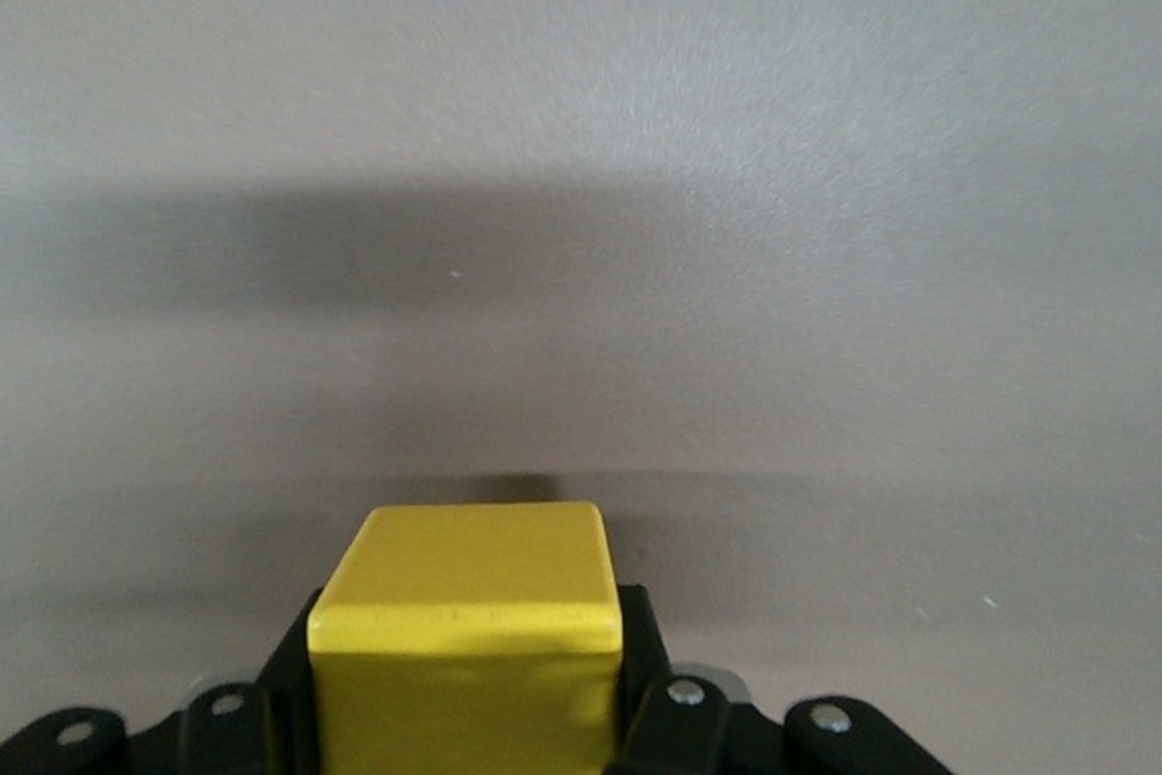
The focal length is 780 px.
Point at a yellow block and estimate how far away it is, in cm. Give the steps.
Location: (466, 639)
Endpoints: (313, 662), (619, 662)
Span in the image = 619 − 313 = 306 px
Actual span ≈ 4.8 cm
Distance from the camera = focal length × actual span ÷ span in the image = 780 × 4.8 ÷ 306 = 12.2 cm
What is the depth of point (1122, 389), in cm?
17.7
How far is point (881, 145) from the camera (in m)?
0.170
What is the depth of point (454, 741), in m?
0.123
